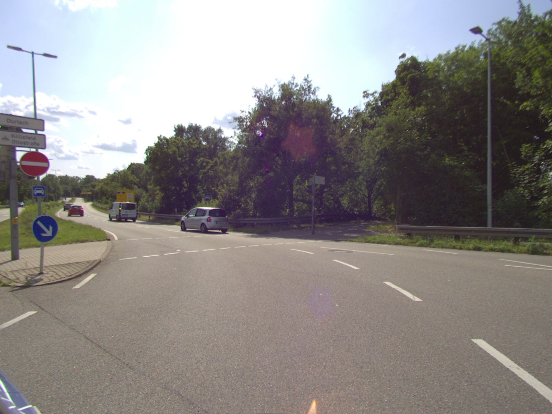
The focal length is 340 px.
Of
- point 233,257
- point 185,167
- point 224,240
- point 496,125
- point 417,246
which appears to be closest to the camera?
point 233,257

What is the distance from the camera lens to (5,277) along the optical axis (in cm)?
732

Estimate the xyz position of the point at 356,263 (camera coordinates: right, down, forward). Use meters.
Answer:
(2.13, 1.44, 9.18)

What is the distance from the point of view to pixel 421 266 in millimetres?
8596

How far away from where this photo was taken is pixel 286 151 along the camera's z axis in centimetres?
2673

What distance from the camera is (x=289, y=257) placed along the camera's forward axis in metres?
10.2

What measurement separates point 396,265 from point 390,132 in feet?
44.2

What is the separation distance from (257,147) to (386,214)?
27.0m

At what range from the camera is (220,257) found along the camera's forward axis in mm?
10341

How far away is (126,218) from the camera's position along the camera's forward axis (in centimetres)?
3359

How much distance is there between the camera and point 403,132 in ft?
63.4

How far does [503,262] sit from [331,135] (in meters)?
20.4

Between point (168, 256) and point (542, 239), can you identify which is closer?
point (168, 256)

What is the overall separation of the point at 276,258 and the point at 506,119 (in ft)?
69.9

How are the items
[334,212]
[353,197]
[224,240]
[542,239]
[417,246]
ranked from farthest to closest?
[353,197] → [334,212] → [224,240] → [417,246] → [542,239]

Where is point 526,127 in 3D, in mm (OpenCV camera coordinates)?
(16561, -5088, 23003)

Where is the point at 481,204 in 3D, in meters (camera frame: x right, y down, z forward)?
(10.07, -0.12, 17.03)

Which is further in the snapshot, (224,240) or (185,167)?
(185,167)

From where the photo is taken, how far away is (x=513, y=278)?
705 cm

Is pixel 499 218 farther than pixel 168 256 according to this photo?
Yes

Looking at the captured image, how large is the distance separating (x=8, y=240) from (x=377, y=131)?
1918 cm

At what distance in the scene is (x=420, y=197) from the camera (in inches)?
750

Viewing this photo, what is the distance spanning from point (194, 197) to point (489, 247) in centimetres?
3165
